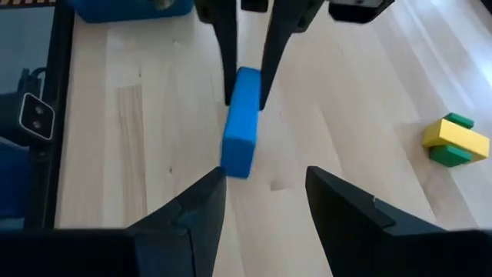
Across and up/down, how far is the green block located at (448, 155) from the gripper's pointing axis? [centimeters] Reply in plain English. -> To line the gripper up with the green block located at (448, 155) in its own frame, it should move 24.1cm to the right and 6.9cm down.
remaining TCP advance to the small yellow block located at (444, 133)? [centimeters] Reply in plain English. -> For the fingertips to be even with the small yellow block located at (444, 133), the arm must advance 19.3cm.
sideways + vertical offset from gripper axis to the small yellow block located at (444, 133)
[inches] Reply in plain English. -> To center the small yellow block located at (444, 133) on the tool axis, the gripper moves 9.4in to the right and 1.8in down.
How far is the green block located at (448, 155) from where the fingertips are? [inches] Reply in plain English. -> From the end effector fingertips to the green block located at (448, 155) it is 12.2in.
